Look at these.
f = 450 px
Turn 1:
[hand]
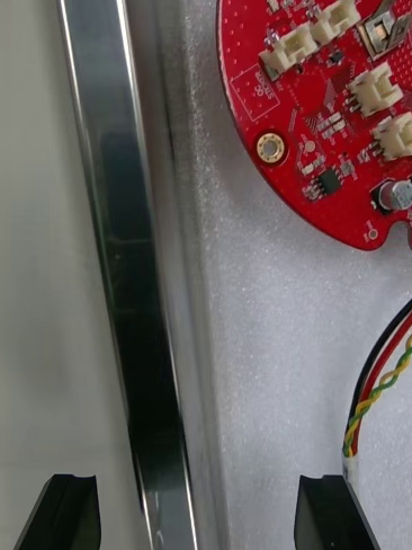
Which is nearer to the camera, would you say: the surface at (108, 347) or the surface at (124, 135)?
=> surface at (124, 135)
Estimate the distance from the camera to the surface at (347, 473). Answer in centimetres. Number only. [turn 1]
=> 13.1
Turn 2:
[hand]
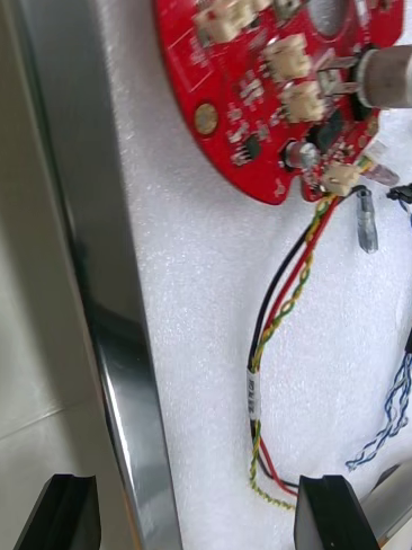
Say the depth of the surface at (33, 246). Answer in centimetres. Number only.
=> 10.1
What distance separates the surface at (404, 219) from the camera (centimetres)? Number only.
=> 22.6
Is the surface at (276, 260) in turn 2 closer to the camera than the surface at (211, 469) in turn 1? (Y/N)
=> N
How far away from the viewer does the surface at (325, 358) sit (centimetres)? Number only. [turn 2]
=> 21.5
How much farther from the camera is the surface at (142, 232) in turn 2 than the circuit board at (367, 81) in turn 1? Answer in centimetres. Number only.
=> 2.7
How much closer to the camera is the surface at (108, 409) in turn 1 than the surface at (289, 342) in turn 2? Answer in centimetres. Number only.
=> 6.5
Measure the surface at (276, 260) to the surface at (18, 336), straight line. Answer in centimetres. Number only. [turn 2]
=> 9.2
